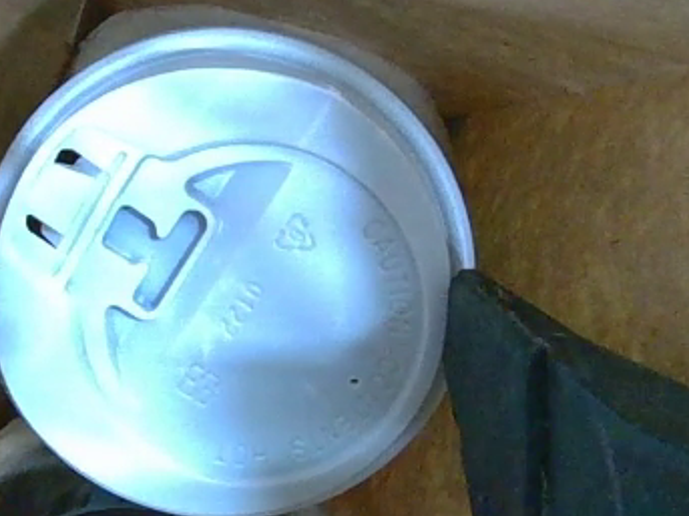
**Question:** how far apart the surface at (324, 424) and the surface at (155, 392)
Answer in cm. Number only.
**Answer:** 2.8

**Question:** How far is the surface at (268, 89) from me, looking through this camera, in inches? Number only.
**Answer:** 5.1

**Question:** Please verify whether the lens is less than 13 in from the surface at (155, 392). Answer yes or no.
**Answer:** yes

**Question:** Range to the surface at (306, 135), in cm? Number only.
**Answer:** 13.2

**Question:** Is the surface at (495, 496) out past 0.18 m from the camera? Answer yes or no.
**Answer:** no

